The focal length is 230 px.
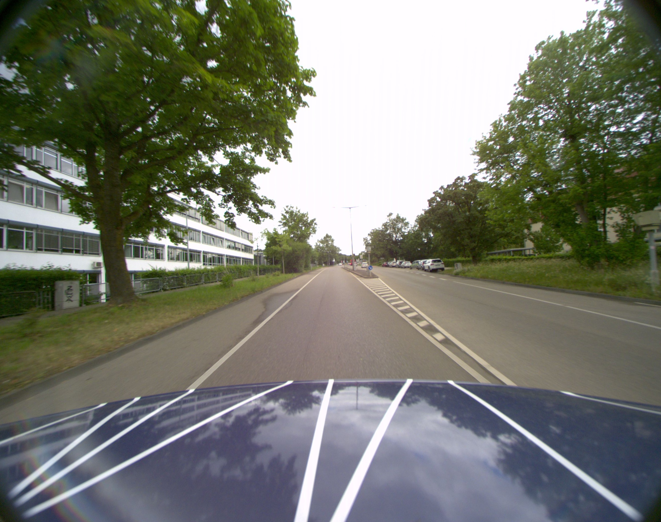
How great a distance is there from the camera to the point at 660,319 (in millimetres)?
6035

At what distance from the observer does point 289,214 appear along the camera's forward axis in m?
44.8

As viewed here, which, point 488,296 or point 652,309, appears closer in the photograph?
point 652,309

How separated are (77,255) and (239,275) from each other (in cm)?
1442

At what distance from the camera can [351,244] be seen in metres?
41.1

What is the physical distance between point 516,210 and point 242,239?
57367 mm

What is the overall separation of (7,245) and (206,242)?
1355 inches

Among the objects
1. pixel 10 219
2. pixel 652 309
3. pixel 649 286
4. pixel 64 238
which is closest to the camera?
pixel 652 309

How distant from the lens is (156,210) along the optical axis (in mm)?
9642

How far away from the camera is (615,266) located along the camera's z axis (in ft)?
38.6

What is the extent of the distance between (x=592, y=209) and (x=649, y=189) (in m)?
1.88

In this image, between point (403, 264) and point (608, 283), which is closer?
point (608, 283)

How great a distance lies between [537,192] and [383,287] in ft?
39.7

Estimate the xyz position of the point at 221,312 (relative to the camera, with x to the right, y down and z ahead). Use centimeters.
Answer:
(-387, 172, 815)

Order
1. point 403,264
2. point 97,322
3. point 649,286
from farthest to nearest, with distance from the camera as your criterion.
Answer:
1. point 403,264
2. point 649,286
3. point 97,322

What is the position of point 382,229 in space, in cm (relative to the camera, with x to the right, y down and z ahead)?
(1501, -1017, 6815)

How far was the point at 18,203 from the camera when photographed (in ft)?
59.0

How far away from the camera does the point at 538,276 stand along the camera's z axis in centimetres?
1276

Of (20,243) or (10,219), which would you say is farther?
(20,243)

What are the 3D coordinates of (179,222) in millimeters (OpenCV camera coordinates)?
(-23937, -6465, 36443)

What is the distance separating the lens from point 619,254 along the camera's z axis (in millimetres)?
11543

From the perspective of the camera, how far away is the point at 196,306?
8.25 metres

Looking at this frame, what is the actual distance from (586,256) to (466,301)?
9132mm
